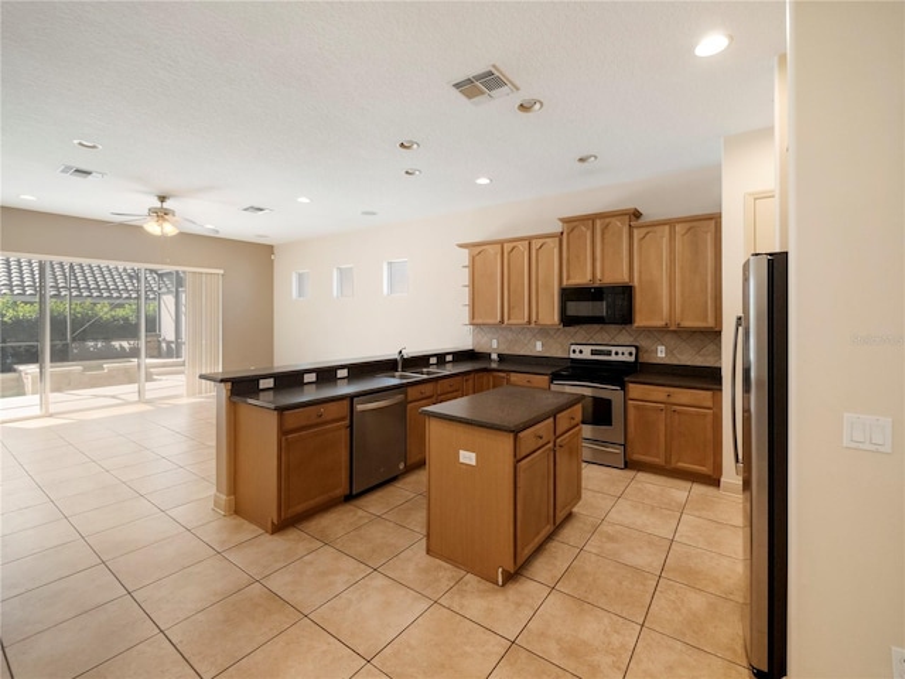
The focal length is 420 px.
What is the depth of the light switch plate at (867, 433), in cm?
133.0
